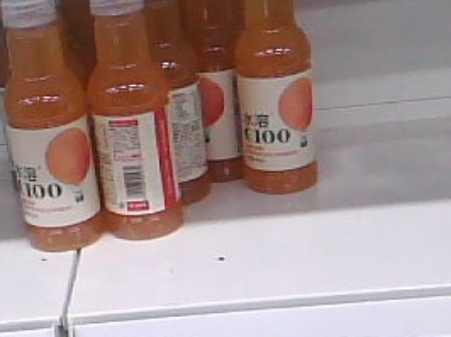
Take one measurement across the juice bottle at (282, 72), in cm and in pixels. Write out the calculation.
Real size ≈ 6.0 cm
Endpoints: (238, 76), (311, 71)
Size in the image = √((311 − 238)² + (76 − 71)²) = 73 px
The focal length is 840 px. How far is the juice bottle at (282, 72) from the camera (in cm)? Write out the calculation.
Depth = focal length × real size ÷ size in the image = 840 × 6.0 ÷ 73 = 69.0 cm
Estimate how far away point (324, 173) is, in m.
0.755
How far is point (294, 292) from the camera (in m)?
0.572
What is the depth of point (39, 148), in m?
0.636
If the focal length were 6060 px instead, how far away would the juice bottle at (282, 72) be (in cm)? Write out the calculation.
Depth = focal length × real size ÷ size in the image = 6060 × 6.0 ÷ 73 = 498.1 cm
